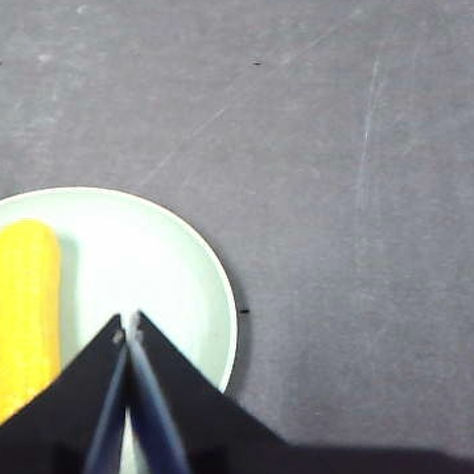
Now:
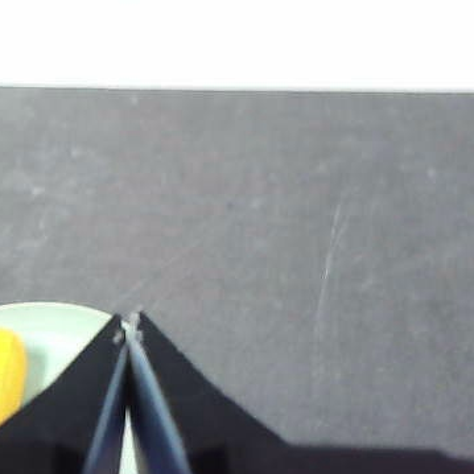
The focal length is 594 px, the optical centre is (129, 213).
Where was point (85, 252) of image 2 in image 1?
[105, 126]
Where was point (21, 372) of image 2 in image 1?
[57, 264]
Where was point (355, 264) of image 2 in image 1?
[397, 123]
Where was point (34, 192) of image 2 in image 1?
[42, 59]
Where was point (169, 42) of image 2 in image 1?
out of view
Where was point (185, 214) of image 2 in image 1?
[209, 76]
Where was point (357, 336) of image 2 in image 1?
[400, 202]
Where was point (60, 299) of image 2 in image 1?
[84, 179]
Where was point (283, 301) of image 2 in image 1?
[320, 169]
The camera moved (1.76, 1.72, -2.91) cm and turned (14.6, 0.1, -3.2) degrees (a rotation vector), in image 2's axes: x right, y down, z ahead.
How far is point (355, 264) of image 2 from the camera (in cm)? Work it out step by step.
Match in image 1: (397, 123)
Lens distortion: small
Without the rotation = (397, 123) rotated by (-14.6, -0.1, 3.2) degrees = (395, 290)
Parallax in x = 395 - 355 = 40 px
Pixels from centre = 395 - 129 = 266 px
Depth = (focal length × move right - pixels from centre × move ahead) / parallax = (594 × 1.76 - 266 × (-2.91)) / 40 = (1045.44 - (-774.06)) / 40 = 1819.5 / 40 = 45.5 cm
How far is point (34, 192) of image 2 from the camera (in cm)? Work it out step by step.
Match in image 1: (42, 59)
Lens distortion: small
Without the rotation = (42, 59) rotated by (-14.6, -0.1, 3.2) degrees = (48, 209)
Parallax in y = 209 - 192 = 17 px
Pixels from centre = 209 - 213 = -4 px
Depth = (focal length × move down - pixels from centre × move ahead) / parallax = (594 × 1.72 - (-4) × (-2.91)) / 17 = (1021.68 - 11.64) / 17 = 1010.04 / 17 = 59.4 cm
